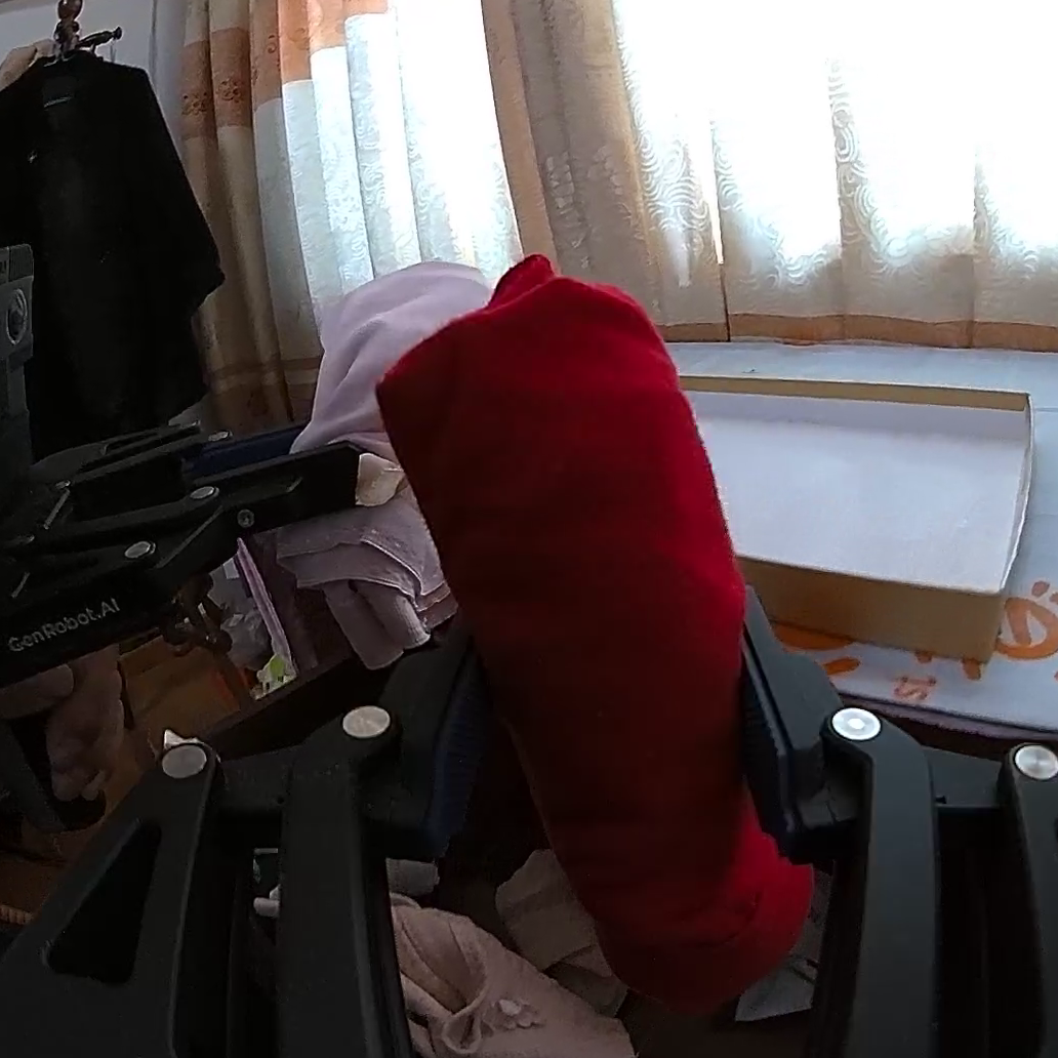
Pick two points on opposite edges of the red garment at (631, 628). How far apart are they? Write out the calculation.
Real size: about 4.3 cm
Opposite edges: (491, 683), (745, 585)
Apparent size = sqrt((745 - 491)^2 + (683 - 585)^2) = 272 px
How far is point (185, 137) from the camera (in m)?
1.269
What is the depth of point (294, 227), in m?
1.292
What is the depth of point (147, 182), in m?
0.942
